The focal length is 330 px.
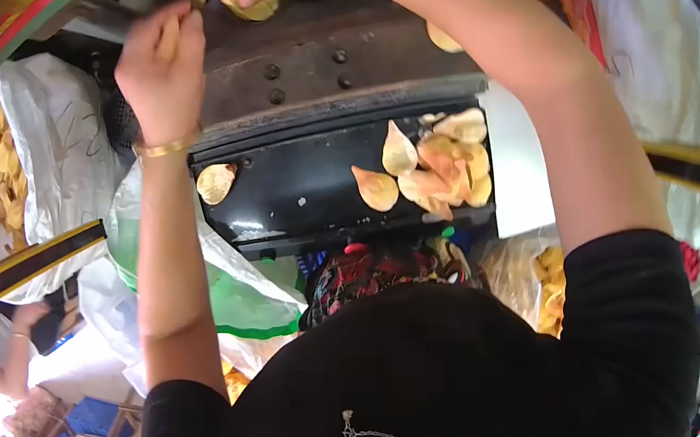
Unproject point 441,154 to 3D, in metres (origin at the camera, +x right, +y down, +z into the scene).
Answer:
(0.140, -0.096, 0.482)

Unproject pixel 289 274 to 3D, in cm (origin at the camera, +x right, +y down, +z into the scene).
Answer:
(-13.7, 12.7, 74.0)

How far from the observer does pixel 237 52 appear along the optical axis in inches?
12.57

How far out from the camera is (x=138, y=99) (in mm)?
202

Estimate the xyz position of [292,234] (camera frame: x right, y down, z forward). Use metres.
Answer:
(-0.098, 0.028, 0.564)

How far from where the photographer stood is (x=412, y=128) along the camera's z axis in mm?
510

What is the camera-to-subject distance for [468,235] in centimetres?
92.5

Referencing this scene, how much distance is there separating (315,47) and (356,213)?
0.28 meters

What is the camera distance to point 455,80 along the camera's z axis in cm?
40.7

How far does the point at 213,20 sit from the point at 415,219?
42.0cm

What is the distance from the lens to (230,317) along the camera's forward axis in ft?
2.10

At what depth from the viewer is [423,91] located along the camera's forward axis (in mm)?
419

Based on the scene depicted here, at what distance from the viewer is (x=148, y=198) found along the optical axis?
0.24 meters

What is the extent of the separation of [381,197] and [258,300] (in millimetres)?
392

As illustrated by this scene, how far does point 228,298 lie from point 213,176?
28.6cm

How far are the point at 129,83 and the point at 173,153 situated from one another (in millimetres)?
72

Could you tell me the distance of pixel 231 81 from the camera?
36.6 cm
